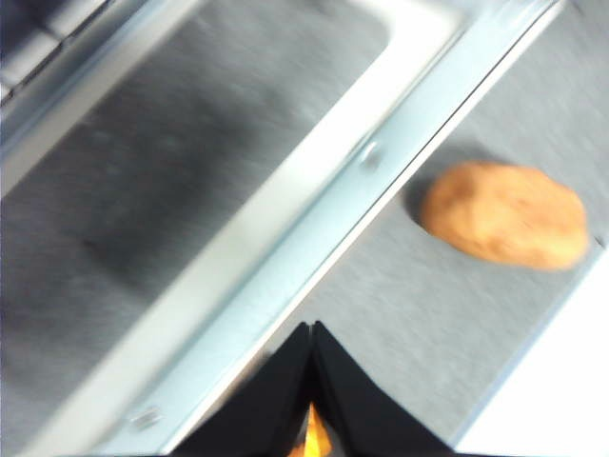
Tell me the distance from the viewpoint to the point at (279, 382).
3.5 inches
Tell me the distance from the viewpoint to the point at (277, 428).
3.0 inches
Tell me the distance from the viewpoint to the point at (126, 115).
9.9 inches
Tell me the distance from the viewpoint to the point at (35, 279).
9.6 inches
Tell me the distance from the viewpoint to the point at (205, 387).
9.0 inches
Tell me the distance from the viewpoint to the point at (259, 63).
10.4 inches
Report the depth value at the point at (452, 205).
9.8 inches
